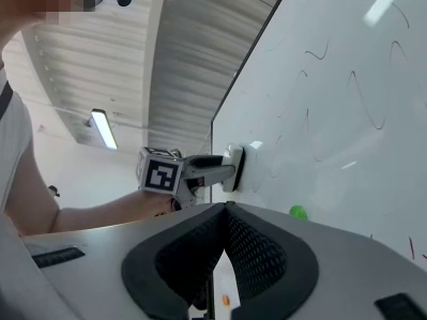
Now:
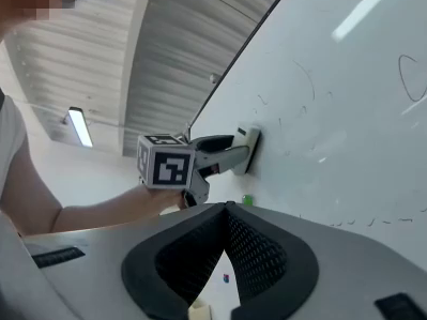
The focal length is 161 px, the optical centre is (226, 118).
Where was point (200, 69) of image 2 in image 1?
[224, 65]
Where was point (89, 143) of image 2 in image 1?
[113, 146]
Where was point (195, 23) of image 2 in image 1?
[215, 16]
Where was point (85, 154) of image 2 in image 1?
[110, 157]
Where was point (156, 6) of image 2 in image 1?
[174, 2]
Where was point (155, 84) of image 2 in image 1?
[178, 83]
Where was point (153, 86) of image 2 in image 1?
[176, 86]
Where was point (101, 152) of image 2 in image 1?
[125, 154]
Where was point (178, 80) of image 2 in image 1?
[200, 79]
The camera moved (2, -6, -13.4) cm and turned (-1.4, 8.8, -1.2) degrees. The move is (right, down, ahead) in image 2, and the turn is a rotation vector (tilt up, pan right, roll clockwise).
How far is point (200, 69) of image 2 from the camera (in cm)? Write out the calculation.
Same point in image 1: (224, 65)
Lens distortion: small
Corrected for the turn = (224, 65) rotated by (1.4, -8.8, 1.2) degrees = (200, 60)
Disparity in y = 60 − 69 = -9 px, too small to triangulate
Depth ≈ 206.7 cm
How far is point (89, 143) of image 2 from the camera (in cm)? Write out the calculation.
Same point in image 1: (113, 146)
Lens distortion: too large to triangulate
Depth ≈ 249.4 cm
